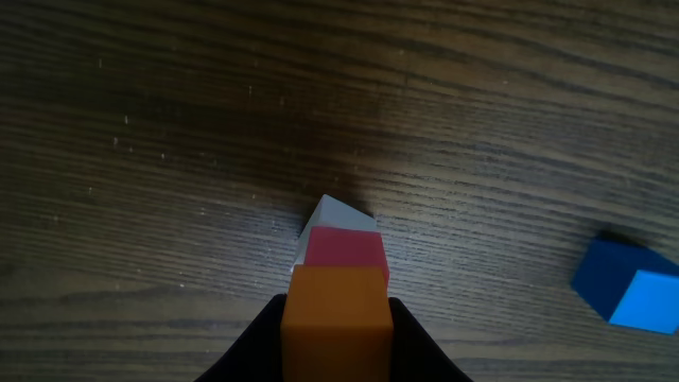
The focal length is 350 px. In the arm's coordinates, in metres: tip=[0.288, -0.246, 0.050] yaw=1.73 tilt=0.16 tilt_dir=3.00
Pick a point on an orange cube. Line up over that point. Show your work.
Orange cube: pixel (336, 302)
Spot straight below the gripper: (332, 319)
Gap right in the picture ≈ 0.001 m
Gap up in the picture ≈ 0.011 m
Picture right, in the arm's axes = (cos(yaw), sin(yaw)) = (cos(1.73), sin(1.73)) = (-0.159, 0.987)
Picture up, in the arm's axes = (-sin(yaw), cos(yaw)) = (-0.987, -0.159)
Move = gap right × picture right + gap up × picture up = 0.001 × (-0.159, 0.987) + 0.011 × (-0.987, -0.159) = (-0.011, -0.001) m
New position = tip + move = (0.288, -0.246) + (-0.011, -0.001) = (0.277, -0.247) m
Distance to move = √((-0.011)² + (-0.001)²) = 0.011 m
Already lined up (within 0.02 m)? 0.011 < 0.02, so yes
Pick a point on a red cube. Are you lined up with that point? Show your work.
Red cube: pixel (343, 255)
Spot straight below the gripper: (332, 319)
Gap right in the picture ≈ 0.002 m
Gap up in the picture ≈ 0.009 m
Picture right, in the arm's axes = (cos(yaw), sin(yaw)) = (cos(1.73), sin(1.73)) = (-0.159, 0.987)
Picture up, in the arm's axes = (-sin(yaw), cos(yaw)) = (-0.987, -0.159)
Move = gap right × picture right + gap up × picture up = 0.002 × (-0.159, 0.987) + 0.009 × (-0.987, -0.159) = (-0.009, 0.001) m
New position = tip + move = (0.288, -0.246) + (-0.009, 0.001) = (0.279, -0.245) m
Distance to move = √((-0.009)² + 0.001²) = 0.009 m
Lined up (within 0.02 m)? 0.009 < 0.02, so yes
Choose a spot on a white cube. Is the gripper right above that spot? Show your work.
White cube: pixel (342, 215)
Spot straight below the gripper: (332, 319)
Gap right in the picture ≈ 0.003 m
Gap up in the picture ≈ 0.012 m
Picture right, in the arm's axes = (cos(yaw), sin(yaw)) = (cos(1.73), sin(1.73)) = (-0.159, 0.987)
Picture up, in the arm's axes = (-sin(yaw), cos(yaw)) = (-0.987, -0.159)
Move = gap right × picture right + gap up × picture up = 0.003 × (-0.159, 0.987) + 0.012 × (-0.987, -0.159) = (-0.012, 0.001) m
New position = tip + move = (0.288, -0.246) + (-0.012, 0.001) = (0.276, -0.245) m
Distance to move = √((-0.012)² + 0.001²) = 0.012 m
Lined up (within 0.02 m)? 0.012 < 0.02, so yes
